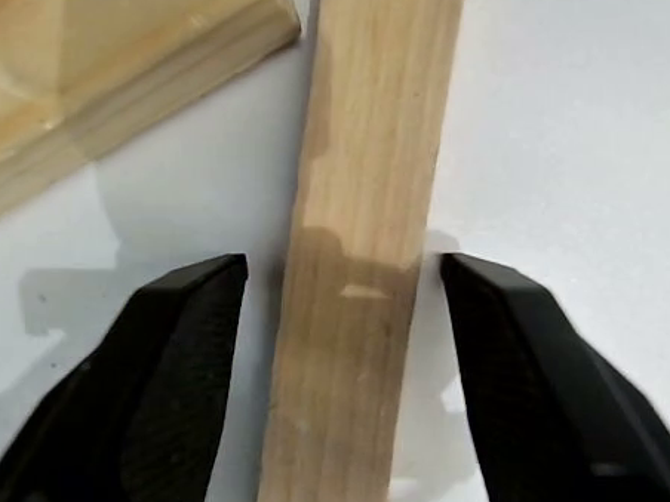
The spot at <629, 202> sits 101 mm from the camera.
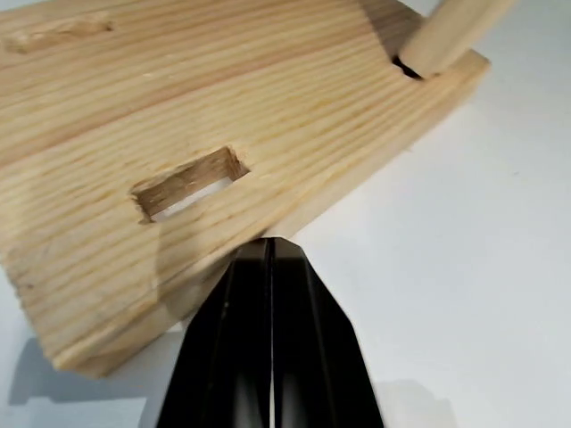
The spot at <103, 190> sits 94 mm from the camera.
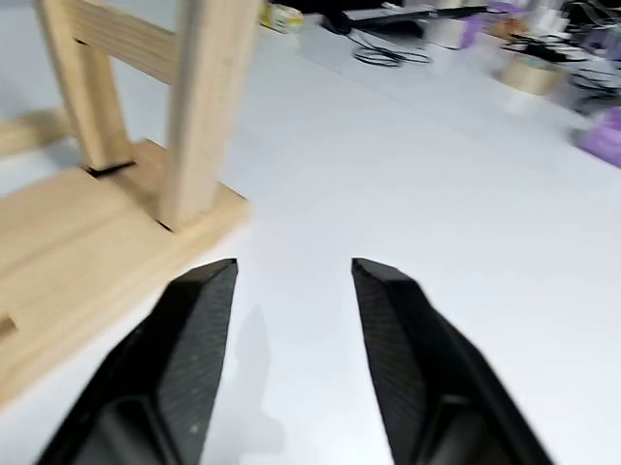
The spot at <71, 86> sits 196 mm from the camera.
